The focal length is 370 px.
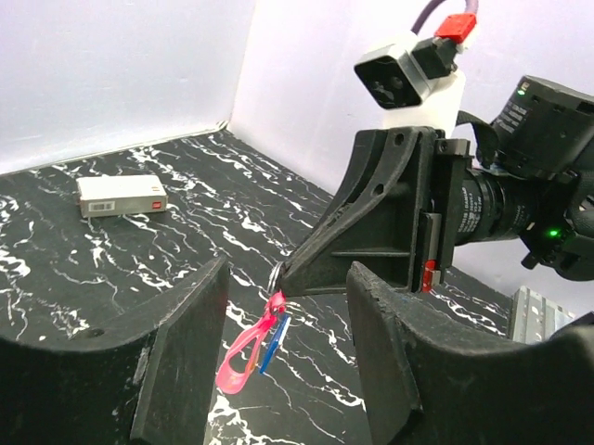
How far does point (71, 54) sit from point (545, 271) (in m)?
0.871

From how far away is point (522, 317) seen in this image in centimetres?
60.7

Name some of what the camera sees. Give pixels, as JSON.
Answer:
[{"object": "pink key", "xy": [243, 361]}, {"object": "keyring", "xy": [276, 275]}, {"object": "blue key", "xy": [276, 337]}]

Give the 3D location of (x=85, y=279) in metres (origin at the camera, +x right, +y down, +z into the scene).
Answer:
(-0.236, 0.063, 0.417)

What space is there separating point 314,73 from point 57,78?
0.470m

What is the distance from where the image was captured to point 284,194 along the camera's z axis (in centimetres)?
71.1

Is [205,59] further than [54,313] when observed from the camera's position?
Yes

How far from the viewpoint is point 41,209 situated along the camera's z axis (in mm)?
487

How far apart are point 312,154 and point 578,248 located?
623 millimetres

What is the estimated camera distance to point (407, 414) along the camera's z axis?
0.231ft

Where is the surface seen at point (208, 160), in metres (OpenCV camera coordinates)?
(-0.165, -0.129, 0.734)

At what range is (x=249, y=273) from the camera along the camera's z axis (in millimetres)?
504

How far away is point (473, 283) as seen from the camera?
65.2cm

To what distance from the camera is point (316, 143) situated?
0.813 metres

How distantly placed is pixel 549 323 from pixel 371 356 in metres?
0.675

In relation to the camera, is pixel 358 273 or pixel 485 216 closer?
pixel 358 273

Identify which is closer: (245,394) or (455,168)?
(455,168)

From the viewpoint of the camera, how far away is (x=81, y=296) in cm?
39.8
